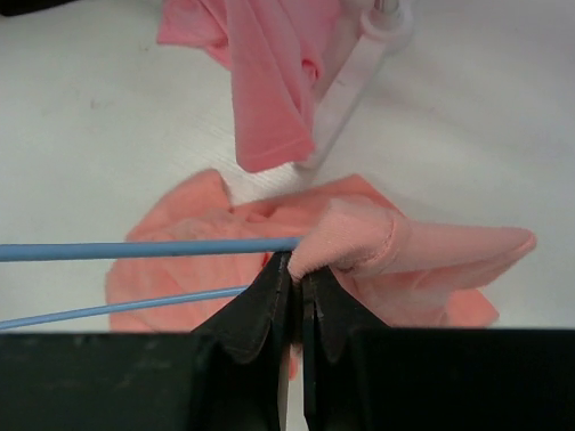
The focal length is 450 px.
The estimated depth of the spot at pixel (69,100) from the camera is 0.520 metres.
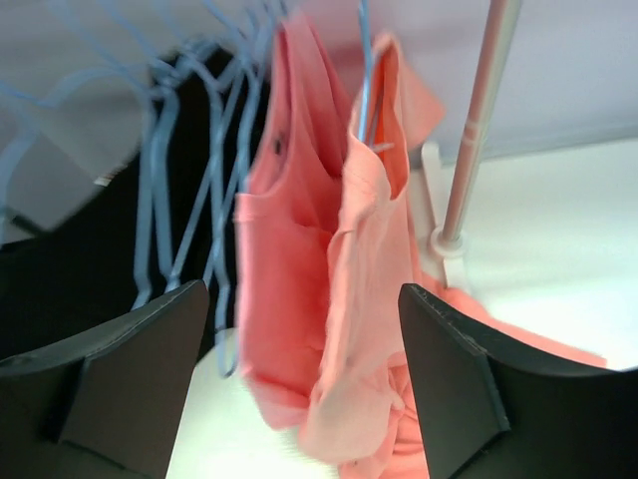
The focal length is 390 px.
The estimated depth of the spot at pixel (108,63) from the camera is 0.481 metres.
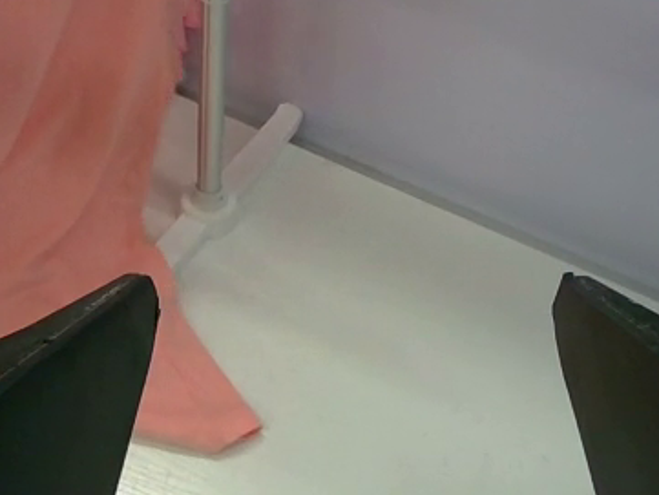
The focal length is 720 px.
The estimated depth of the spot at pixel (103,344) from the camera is 0.124 metres.
